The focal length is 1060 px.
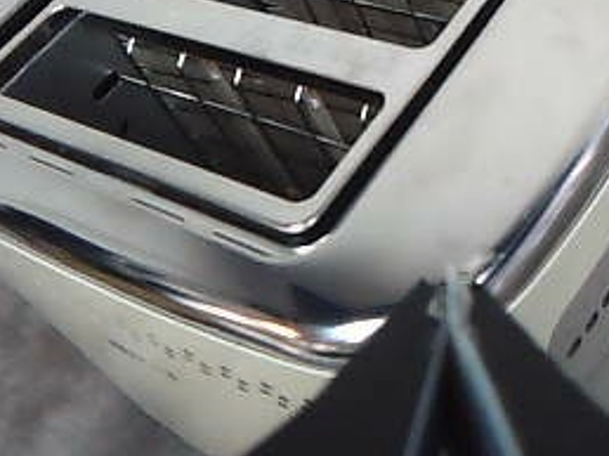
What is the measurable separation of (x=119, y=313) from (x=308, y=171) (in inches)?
2.95

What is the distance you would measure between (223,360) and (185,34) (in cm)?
10.0

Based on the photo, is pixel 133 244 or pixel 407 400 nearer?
pixel 407 400

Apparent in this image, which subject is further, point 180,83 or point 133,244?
point 180,83

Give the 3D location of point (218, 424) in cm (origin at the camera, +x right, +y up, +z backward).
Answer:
(-2.5, -5.9, -34.5)

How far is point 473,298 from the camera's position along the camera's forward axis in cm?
12.1

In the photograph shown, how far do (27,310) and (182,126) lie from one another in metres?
0.21

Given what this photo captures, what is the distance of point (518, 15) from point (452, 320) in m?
0.16

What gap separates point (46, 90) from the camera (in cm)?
35.2

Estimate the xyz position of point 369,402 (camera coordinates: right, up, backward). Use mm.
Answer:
(6, -16, -98)

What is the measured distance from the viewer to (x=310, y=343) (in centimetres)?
23.5

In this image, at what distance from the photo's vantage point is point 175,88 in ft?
1.15

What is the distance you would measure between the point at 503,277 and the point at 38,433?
1.064 feet

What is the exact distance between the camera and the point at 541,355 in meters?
0.11

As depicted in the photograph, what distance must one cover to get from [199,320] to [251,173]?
0.397ft

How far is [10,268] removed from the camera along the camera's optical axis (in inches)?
13.25

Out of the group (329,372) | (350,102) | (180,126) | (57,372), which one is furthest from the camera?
(57,372)

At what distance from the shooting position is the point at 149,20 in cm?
32.5

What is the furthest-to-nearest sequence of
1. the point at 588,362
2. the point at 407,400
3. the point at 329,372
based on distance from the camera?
1. the point at 588,362
2. the point at 329,372
3. the point at 407,400

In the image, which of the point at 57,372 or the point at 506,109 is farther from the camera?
the point at 57,372

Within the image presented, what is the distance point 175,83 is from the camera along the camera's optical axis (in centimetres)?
34.7

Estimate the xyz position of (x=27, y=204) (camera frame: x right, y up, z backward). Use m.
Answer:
(-0.071, 0.007, -0.293)

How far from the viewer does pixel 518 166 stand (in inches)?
9.17
